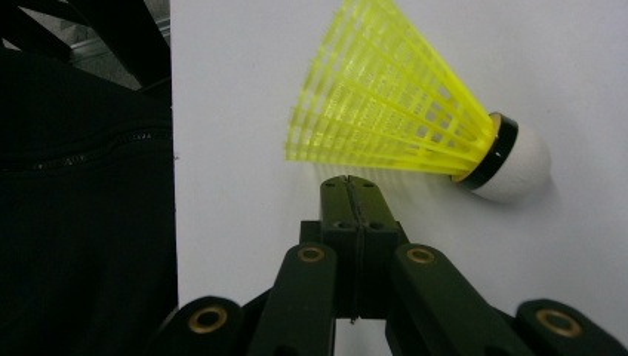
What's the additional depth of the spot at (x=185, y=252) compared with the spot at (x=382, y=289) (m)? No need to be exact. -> 0.06 m
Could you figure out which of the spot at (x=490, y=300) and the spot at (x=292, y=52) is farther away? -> The spot at (x=292, y=52)
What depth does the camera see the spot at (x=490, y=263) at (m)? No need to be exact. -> 0.11 m
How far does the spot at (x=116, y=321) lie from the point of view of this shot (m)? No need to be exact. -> 0.17 m
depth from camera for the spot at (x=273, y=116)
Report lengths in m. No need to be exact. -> 0.15 m
